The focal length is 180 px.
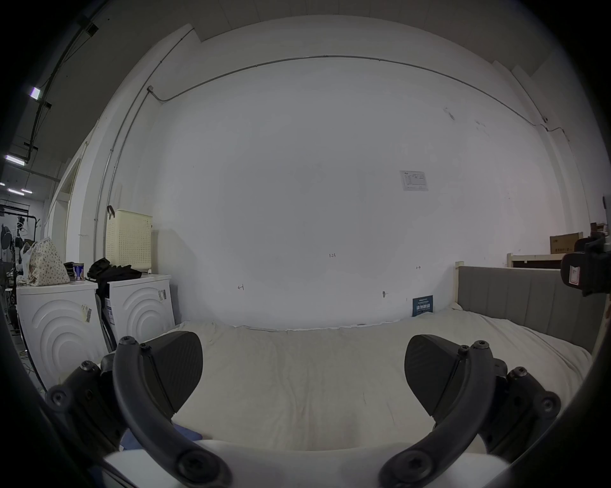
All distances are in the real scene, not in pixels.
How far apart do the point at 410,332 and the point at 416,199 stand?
2.971 ft

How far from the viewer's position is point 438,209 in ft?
3.68

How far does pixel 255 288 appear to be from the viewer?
118.9 cm

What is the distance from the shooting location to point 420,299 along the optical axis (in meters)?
1.09

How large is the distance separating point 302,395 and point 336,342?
0.43 metres

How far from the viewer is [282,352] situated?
0.75m

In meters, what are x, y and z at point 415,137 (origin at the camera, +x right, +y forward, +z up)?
(0.923, 1.165, 0.909)

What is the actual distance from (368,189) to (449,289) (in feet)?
3.24

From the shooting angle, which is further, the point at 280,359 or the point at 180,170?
the point at 180,170

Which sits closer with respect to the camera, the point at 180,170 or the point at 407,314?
the point at 407,314

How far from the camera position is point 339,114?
4.012ft

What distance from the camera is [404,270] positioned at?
111.7 cm

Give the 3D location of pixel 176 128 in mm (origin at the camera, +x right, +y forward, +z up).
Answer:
(-1407, 1371, 1273)

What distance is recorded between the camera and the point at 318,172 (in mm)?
1205

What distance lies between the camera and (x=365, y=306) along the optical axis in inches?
44.11

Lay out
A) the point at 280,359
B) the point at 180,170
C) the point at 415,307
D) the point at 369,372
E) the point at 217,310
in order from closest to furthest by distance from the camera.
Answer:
the point at 369,372, the point at 280,359, the point at 415,307, the point at 217,310, the point at 180,170

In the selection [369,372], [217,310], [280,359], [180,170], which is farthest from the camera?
[180,170]

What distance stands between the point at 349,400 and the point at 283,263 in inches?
35.40

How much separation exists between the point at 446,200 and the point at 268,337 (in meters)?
1.59

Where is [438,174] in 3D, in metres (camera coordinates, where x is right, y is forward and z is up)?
(1.060, 1.133, 0.564)

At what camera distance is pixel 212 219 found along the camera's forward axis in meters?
1.25

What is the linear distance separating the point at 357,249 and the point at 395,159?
753 mm

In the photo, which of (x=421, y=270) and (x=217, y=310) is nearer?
(x=421, y=270)
